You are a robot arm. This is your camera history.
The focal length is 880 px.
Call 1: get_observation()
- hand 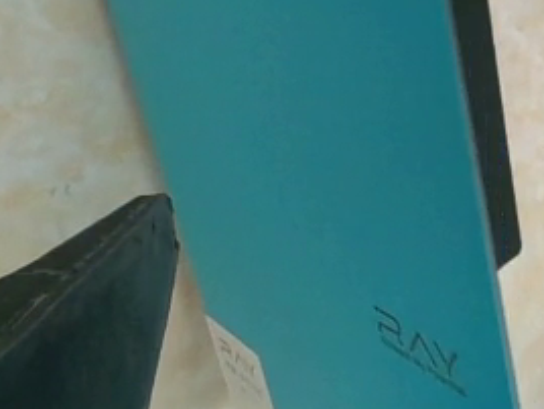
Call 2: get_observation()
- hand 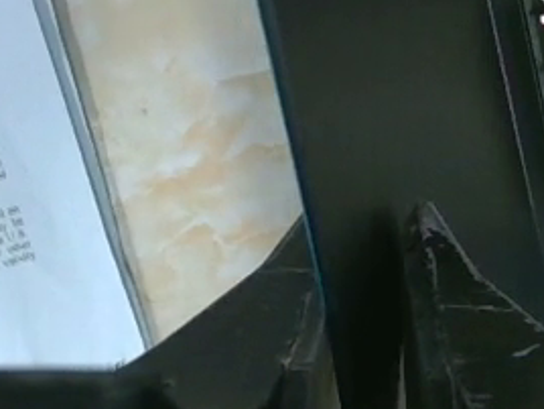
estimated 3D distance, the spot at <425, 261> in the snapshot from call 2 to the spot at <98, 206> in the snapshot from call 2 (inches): 8.4
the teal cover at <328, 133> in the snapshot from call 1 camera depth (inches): 10.2
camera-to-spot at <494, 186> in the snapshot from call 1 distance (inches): 23.3
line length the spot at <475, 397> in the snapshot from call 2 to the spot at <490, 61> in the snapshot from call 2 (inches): 10.6
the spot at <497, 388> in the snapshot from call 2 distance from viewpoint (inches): 2.9
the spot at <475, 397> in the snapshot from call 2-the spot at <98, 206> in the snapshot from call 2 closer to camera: spot at <475, 397> in the snapshot from call 2
